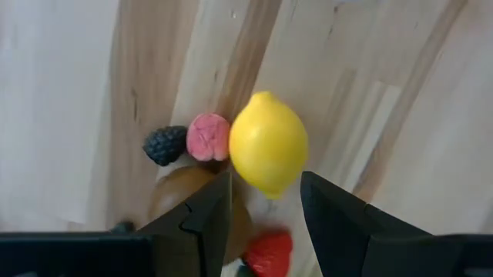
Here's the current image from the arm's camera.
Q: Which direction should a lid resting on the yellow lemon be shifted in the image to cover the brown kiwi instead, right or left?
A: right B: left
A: B: left
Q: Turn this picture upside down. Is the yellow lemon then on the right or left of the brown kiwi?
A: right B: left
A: B: left
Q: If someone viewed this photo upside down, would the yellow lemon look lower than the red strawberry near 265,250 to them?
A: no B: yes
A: B: yes
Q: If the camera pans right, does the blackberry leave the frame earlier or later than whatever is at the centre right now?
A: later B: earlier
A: B: earlier
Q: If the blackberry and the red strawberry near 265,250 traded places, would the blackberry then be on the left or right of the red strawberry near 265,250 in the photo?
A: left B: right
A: B: right
